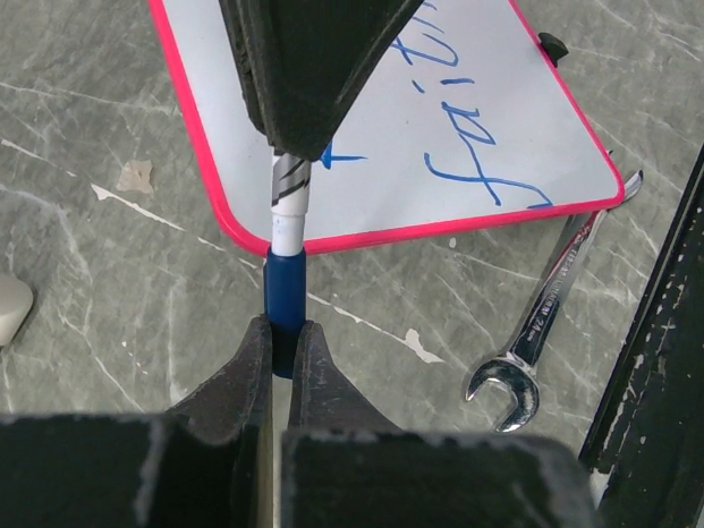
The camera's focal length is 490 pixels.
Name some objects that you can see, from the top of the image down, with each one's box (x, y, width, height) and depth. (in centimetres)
- whiteboard with pink frame: [150, 0, 472, 255]; 29.5 cm
- black knob: [538, 33, 31, 34]; 38.0 cm
- silver wrench: [465, 171, 178, 262]; 33.2 cm

